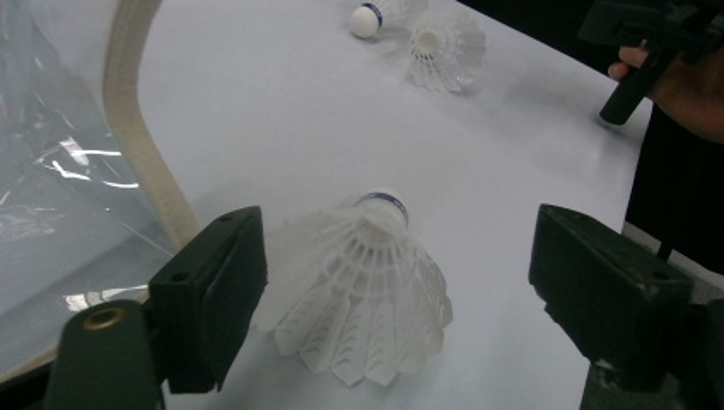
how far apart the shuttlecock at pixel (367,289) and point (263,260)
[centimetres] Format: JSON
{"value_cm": 6.2}
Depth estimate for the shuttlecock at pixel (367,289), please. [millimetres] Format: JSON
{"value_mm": 151}
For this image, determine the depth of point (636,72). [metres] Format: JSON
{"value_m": 0.304}
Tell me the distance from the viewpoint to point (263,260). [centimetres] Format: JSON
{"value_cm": 10.0}
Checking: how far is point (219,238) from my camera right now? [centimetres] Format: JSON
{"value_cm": 8.0}
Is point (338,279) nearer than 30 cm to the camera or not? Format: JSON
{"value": true}
